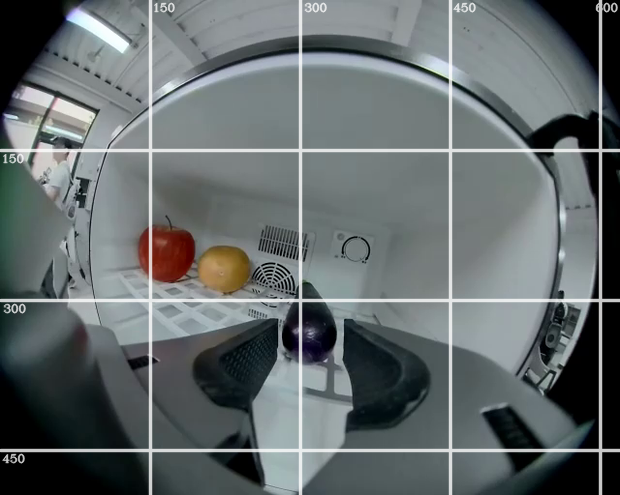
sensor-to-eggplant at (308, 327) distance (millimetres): 85
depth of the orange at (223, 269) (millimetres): 149
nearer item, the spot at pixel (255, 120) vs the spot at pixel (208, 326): spot at pixel (255, 120)
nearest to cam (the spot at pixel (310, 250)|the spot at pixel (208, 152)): spot at pixel (208, 152)
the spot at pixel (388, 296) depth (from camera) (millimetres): 177
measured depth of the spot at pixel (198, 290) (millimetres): 155
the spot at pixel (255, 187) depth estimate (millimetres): 170
